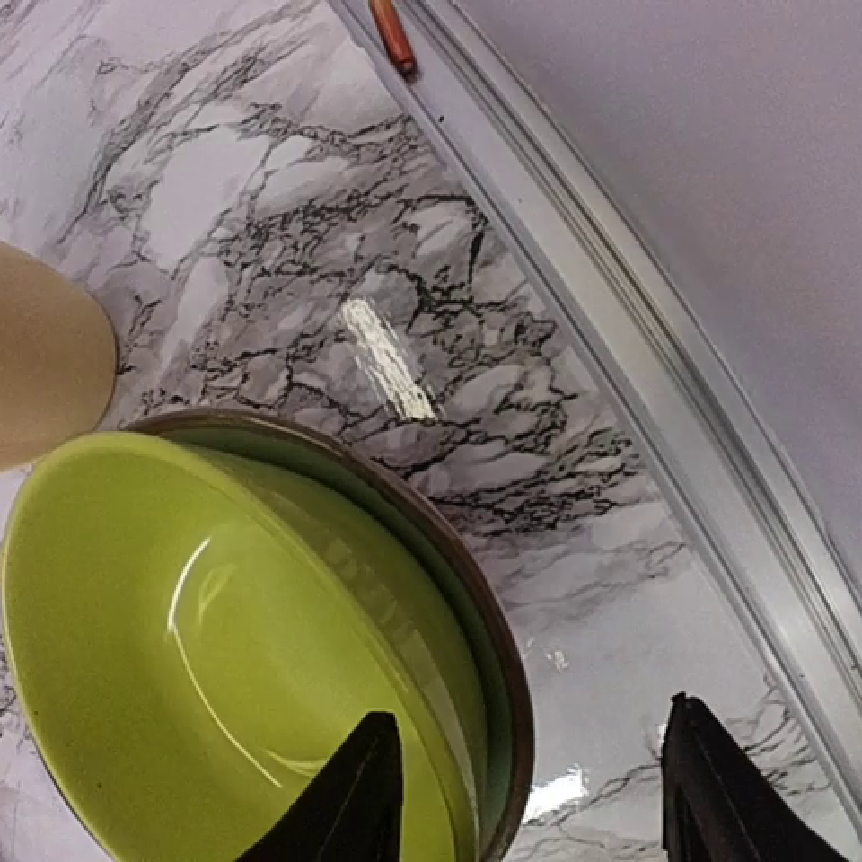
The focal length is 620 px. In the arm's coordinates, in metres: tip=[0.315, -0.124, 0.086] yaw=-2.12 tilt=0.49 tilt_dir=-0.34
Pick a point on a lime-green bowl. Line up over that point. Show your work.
Lime-green bowl: pixel (196, 659)
Spot straight below the gripper: (528, 725)
Gap right in the image ≈ -0.084 m
Gap up in the image ≈ -0.005 m (as if seen from straight overhead; perspective puts the point's pixel above the landing spot)
Image right, in the arm's axes = (cos(yaw), sin(yaw)) = (cos(-2.12), sin(-2.12)) = (-0.522, -0.853)
Image up, in the arm's axes = (-sin(yaw), cos(yaw)) = (0.853, -0.522)
Move = gap right × image right + gap up × image up = -0.084 × (-0.522, -0.853) + (-0.005) × (0.853, -0.522) = (0.040, 0.074) m
Goal = tip + move = (0.315, -0.124) + (0.040, 0.074) = (0.355, -0.050) m
Distance to move = √(0.040² + 0.074²) = 0.084 m
Lined up before the move (within 0.02 m)? 0.084 ≥ 0.02, so no
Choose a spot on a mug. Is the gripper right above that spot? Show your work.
Mug: pixel (36, 340)
Spot straight below the gripper: (528, 725)
Gap right in the image ≈ -0.147 m
Gap up in the image ≈ 0.080 m
Image right, in the arm's axes = (cos(yaw), sin(yaw)) = (cos(-2.12), sin(-2.12)) = (-0.522, -0.853)
Image up, in the arm's axes = (-sin(yaw), cos(yaw)) = (0.853, -0.522)
Move = gap right × image right + gap up × image up = -0.147 × (-0.522, -0.853) + 0.080 × (0.853, -0.522) = (0.145, 0.084) m
Goal = tip + move = (0.315, -0.124) + (0.145, 0.084) = (0.460, -0.040) m
Distance to move = √(0.145² + 0.084²) = 0.168 m
Lined up (within 0.02 m)? 0.168 ≥ 0.02, so no
